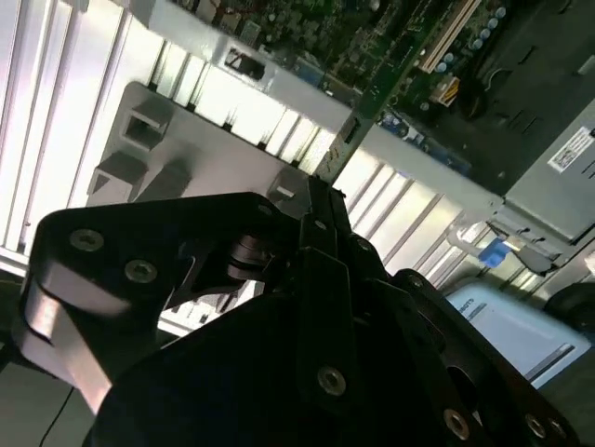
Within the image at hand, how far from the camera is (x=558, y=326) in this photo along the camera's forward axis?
0.468 metres

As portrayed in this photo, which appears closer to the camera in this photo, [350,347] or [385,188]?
[350,347]

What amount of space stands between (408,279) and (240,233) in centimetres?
5.8

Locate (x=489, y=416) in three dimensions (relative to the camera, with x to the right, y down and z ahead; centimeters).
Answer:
(4.8, 4.8, 9.0)

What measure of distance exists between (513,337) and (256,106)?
1.433 ft

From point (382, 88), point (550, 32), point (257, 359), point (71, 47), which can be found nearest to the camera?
point (257, 359)

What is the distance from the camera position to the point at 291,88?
0.631 ft

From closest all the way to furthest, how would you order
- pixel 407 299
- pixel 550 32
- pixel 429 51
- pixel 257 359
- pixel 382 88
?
pixel 257 359
pixel 407 299
pixel 382 88
pixel 550 32
pixel 429 51

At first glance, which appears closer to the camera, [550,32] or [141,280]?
[141,280]

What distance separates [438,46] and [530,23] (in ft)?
0.221

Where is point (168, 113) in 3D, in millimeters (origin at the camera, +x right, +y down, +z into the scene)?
(-125, -105, 359)

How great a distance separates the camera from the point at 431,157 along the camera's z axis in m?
0.212

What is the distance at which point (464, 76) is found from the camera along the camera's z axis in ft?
1.057

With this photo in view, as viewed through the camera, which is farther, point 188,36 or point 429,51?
point 429,51

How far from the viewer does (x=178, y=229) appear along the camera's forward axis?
9.0 cm

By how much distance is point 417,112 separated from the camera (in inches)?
13.66

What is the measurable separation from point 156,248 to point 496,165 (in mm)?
238

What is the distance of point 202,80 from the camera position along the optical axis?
350 millimetres

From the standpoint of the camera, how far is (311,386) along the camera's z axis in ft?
0.204

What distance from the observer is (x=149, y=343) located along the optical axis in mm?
71

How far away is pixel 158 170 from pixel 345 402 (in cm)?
36.9

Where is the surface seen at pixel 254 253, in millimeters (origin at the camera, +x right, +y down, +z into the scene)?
(-13, 10, 113)

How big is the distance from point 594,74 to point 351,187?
0.231 m
